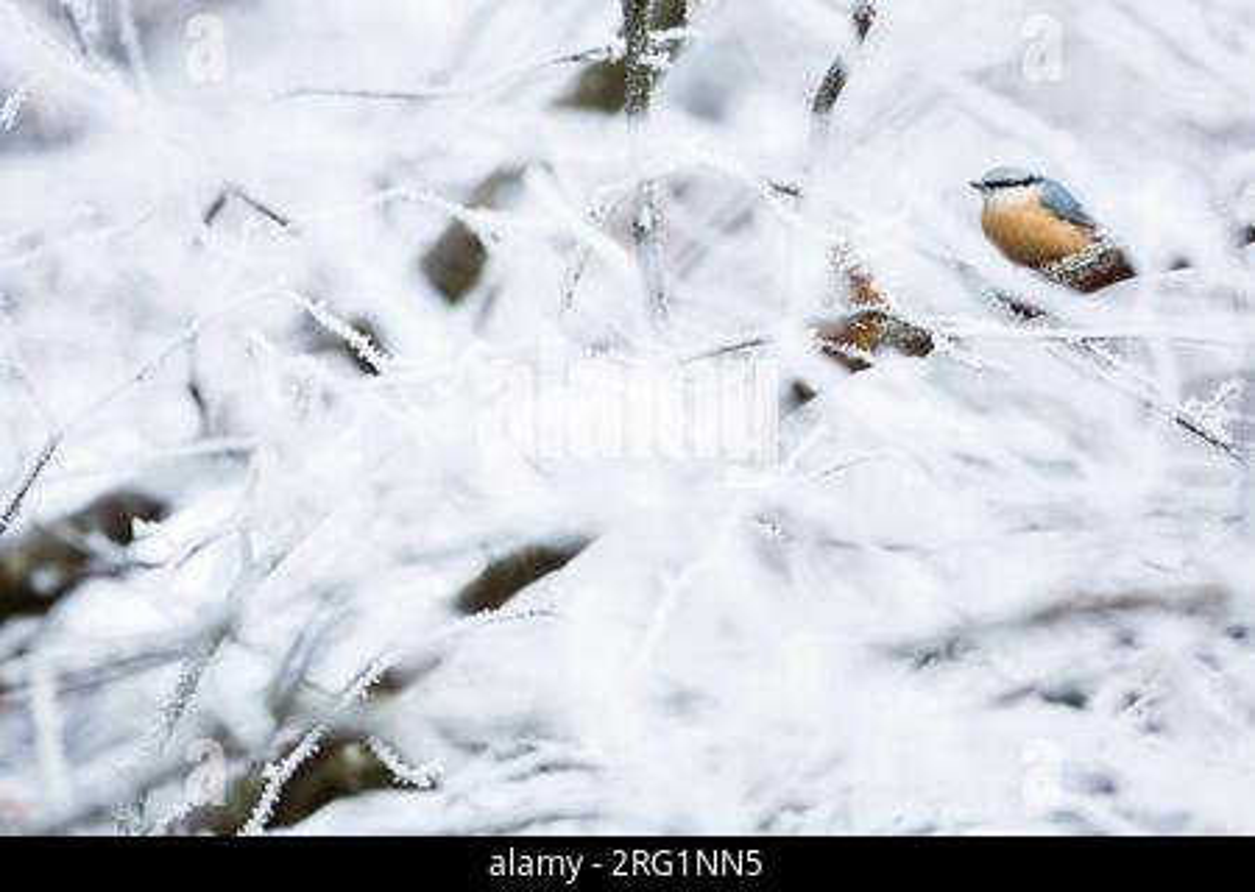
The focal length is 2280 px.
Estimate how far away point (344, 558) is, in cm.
142.3
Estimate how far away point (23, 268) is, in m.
1.454
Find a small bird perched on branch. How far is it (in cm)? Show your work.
Pixel: (1047, 229)
Edges: (980, 179), (1122, 280)
Span in the image = √((1122 − 980)² + (280 − 179)²) = 174 px
Physical span ≈ 11.0 cm
Distance from the camera = focal length × physical span ÷ span in the image = 2280 × 11.0 ÷ 174 = 144.1 cm
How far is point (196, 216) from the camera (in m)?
1.477
